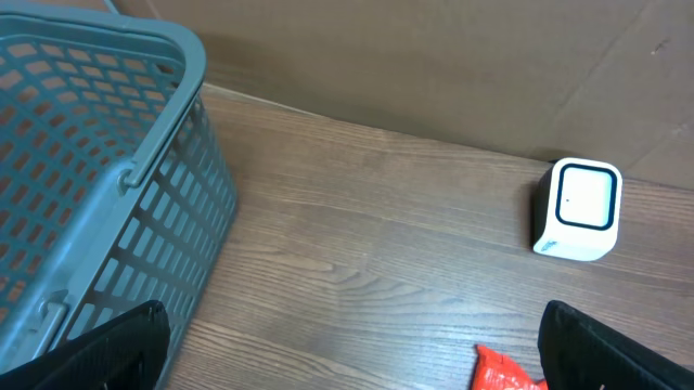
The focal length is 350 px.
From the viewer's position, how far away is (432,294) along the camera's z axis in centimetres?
49.6

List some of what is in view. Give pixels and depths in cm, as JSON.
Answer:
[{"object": "scanner", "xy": [578, 208], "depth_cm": 46.7}, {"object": "teal basket", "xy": [88, 185], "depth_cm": 55.3}]

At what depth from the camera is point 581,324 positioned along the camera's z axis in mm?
75

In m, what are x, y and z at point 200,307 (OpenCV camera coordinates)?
(-0.211, 0.157, 0.496)

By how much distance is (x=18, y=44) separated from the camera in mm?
405

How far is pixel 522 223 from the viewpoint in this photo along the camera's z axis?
1.768ft

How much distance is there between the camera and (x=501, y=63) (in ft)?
1.492

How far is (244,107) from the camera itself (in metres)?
0.655

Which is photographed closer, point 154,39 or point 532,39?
point 154,39

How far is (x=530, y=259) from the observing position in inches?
20.25

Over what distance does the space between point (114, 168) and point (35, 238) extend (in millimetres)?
149

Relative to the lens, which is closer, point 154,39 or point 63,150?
point 154,39

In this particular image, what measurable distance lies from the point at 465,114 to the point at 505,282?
10.27 inches

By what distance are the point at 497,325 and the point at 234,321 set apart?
0.359m

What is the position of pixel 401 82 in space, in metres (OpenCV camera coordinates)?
(0.081, -0.173, 0.539)

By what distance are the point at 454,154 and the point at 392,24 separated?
0.243 m

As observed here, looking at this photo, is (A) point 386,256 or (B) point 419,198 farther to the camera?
(B) point 419,198

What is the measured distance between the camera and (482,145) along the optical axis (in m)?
0.606
